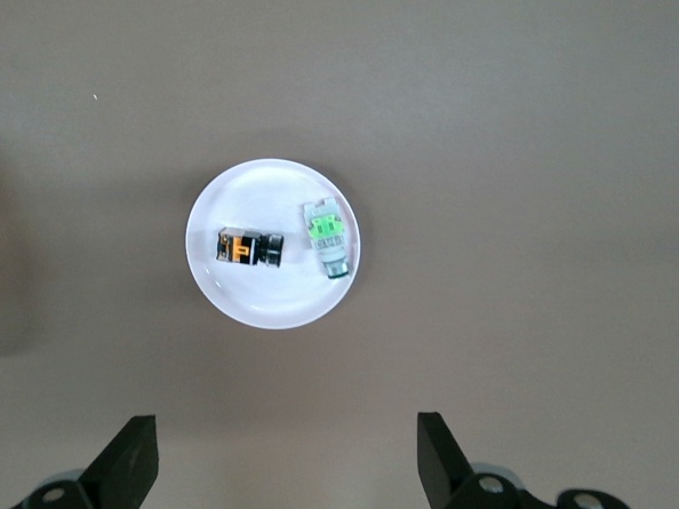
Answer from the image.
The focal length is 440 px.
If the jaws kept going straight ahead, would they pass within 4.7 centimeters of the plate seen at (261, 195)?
nope

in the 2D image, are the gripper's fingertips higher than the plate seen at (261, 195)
nope

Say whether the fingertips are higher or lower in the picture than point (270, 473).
higher

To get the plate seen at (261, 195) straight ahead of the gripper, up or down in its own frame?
up

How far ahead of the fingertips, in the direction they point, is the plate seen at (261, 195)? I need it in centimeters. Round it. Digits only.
32

